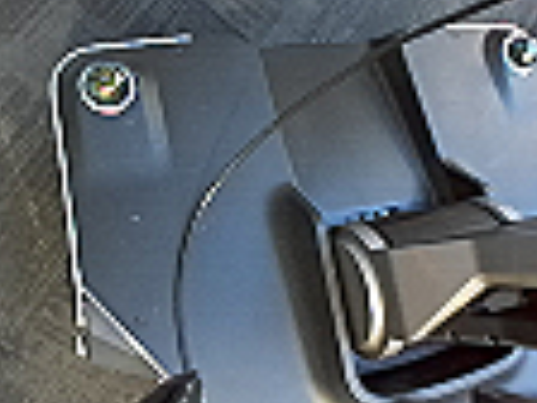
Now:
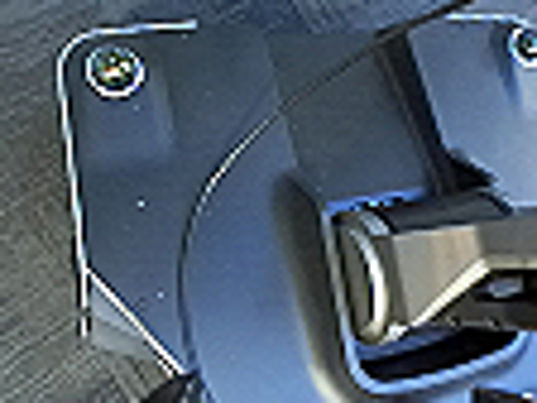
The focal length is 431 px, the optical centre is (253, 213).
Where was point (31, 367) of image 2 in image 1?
out of view
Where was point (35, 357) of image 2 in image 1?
out of view
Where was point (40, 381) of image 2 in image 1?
out of view
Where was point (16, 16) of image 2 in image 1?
out of view
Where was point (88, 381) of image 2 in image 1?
out of view
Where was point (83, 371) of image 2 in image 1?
out of view
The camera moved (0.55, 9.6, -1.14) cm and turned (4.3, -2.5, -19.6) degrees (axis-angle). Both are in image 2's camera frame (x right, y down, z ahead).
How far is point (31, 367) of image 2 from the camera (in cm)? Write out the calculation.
Match in image 1: out of view, so can't triangulate
Estimated depth ~ 62.4 cm
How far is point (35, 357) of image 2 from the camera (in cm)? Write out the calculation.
Match in image 1: out of view, so can't triangulate
Estimated depth ~ 62.7 cm
